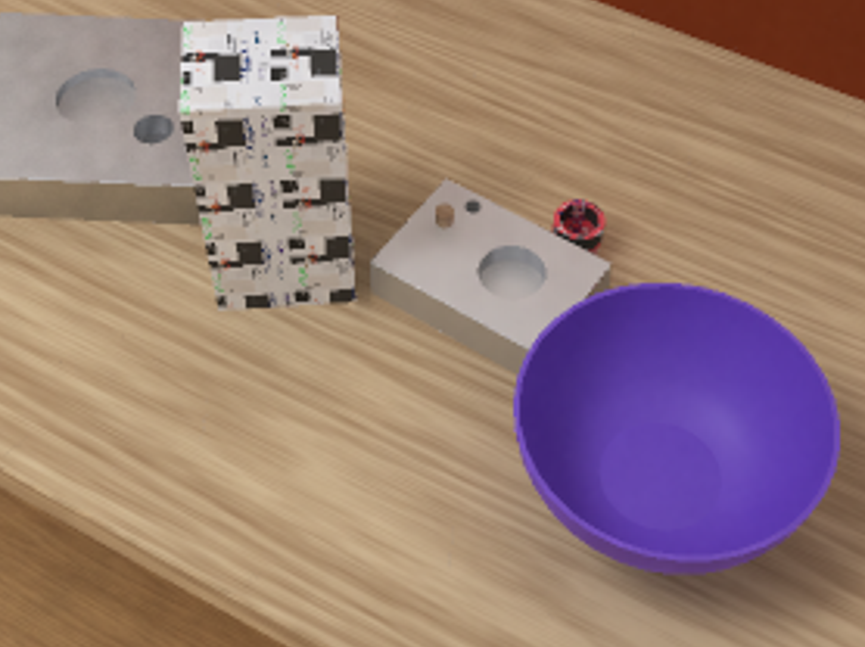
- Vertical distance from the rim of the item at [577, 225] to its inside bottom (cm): 2.3
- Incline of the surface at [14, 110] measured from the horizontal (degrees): 0
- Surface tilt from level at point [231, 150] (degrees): 90
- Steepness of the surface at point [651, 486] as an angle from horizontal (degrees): 0
